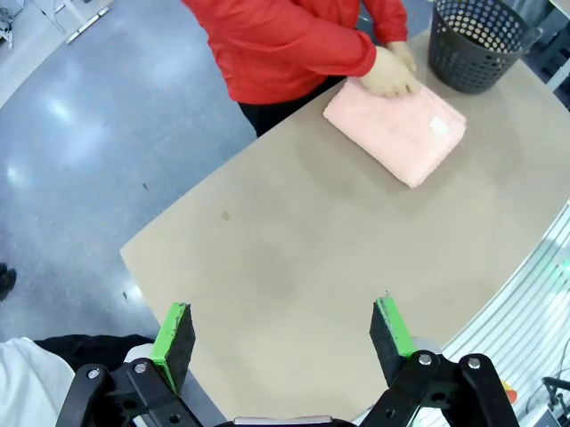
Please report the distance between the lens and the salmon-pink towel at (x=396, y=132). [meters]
0.616 m

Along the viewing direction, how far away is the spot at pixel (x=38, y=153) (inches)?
76.1 in

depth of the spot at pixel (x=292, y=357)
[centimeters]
59.8 cm

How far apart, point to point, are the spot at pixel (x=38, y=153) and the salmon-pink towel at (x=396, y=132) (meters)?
2.506 m

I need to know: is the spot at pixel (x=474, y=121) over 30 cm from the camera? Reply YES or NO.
YES

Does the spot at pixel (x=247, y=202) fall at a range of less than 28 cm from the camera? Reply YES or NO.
NO

